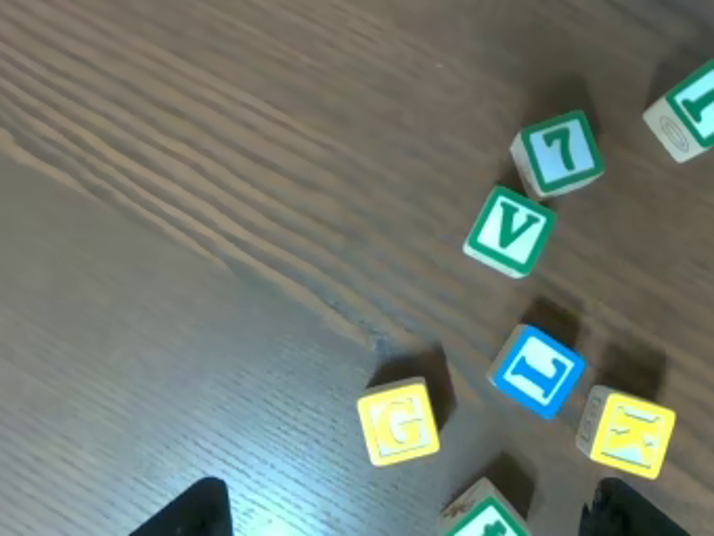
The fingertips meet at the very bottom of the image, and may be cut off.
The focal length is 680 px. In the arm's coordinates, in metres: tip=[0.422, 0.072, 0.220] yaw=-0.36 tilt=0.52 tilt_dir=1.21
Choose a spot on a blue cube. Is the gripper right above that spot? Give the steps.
Blue cube: at (534, 373)
Spot straight below the gripper: (400, 386)
Error right in the image ≈ 0.057 m
Error up in the image ≈ 0.005 m
Image right, in the arm's axes = (cos(yaw), sin(yaw)) = (cos(-0.36), sin(-0.36)) = (0.936, -0.352)
Image up, in the arm's axes = (-sin(yaw), cos(yaw)) = (0.352, 0.936)
Move = error right × image right + error up × image up = 0.057 × (0.936, -0.352) + 0.005 × (0.352, 0.936) = (0.055, -0.015) m
New position = tip + move = (0.422, 0.072) + (0.055, -0.015) = (0.477, 0.057) m
Length of the move = √(0.055² + (-0.015)²) = 0.057 m
Lined up (within 0.02 m)? 0.057 ≥ 0.02, so no
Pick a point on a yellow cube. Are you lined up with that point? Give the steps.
Yellow cube: at (400, 430)
Spot straight below the gripper: (400, 386)
Error right in the image ≈ 0.001 m
Error up in the image ≈ -0.019 m
Image right, in the arm's axes = (cos(yaw), sin(yaw)) = (cos(-0.36), sin(-0.36)) = (0.936, -0.352)
Image up, in the arm's axes = (-sin(yaw), cos(yaw)) = (0.352, 0.936)
Move = error right × image right + error up × image up = 0.001 × (0.936, -0.352) + (-0.019) × (0.352, 0.936) = (-0.006, -0.018) m
New position = tip + move = (0.422, 0.072) + (-0.006, -0.018) = (0.416, 0.054) m
Length of the move = √((-0.006)² + (-0.018)²) = 0.019 m
Lined up (within 0.02 m)? 0.019 < 0.02, so yes
